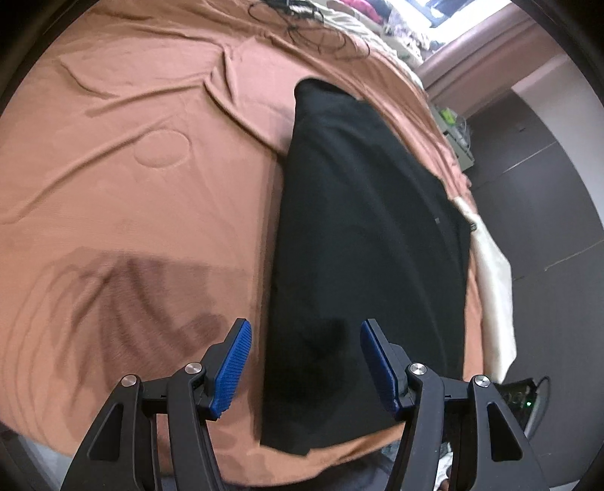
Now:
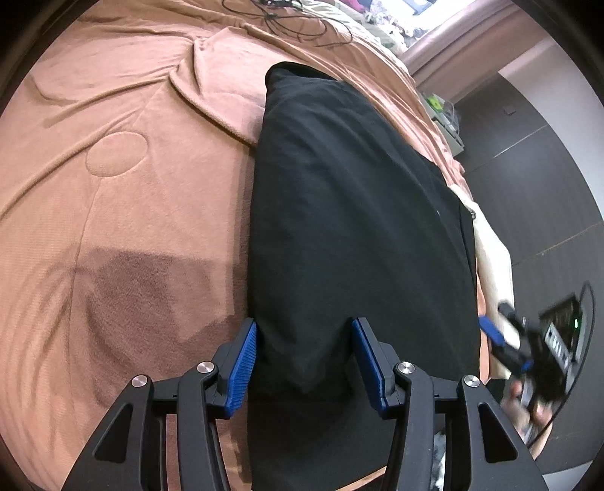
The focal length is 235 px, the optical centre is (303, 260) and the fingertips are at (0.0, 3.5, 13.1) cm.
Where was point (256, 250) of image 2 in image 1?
[282, 247]
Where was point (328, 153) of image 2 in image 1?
[347, 163]
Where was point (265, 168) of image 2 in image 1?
[295, 174]
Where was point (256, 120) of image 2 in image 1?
[283, 130]
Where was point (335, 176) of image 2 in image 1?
[352, 184]
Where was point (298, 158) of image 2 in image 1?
[320, 166]
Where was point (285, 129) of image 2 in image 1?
[311, 140]
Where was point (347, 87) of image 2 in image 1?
[365, 105]
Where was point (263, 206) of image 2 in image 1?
[290, 209]
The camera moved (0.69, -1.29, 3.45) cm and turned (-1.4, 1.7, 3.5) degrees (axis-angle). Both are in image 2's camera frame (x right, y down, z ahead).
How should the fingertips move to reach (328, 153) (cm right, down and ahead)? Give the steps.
Same point in image 1: (347, 163)
Lens distortion: small
Without the rotation = (347, 163) rotated by (1.4, -1.7, -3.5) degrees = (334, 154)
Shift in x = 334 - 328 = 6 px, too small to triangulate
Estimated depth: about 12.7 cm
Right of the camera: about 1.5 cm
Down from the camera: about -6.3 cm
Offset = (right, down, depth) - fingertips = (1.5, -6.3, 12.7) - (0.0, 3.5, 13.1) = (1.5, -9.8, -0.4) cm
Is that point where the fingertips would close? no
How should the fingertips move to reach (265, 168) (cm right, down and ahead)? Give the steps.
Same point in image 1: (295, 174)
Lens distortion: too large to triangulate
Estimated depth: about 12.7 cm
Right of the camera: about -2.2 cm
Down from the camera: about -5.3 cm
Offset = (right, down, depth) - fingertips = (-2.2, -5.3, 12.7) - (0.0, 3.5, 13.1) = (-2.2, -8.8, -0.4) cm
Is that point where the fingertips would close? no
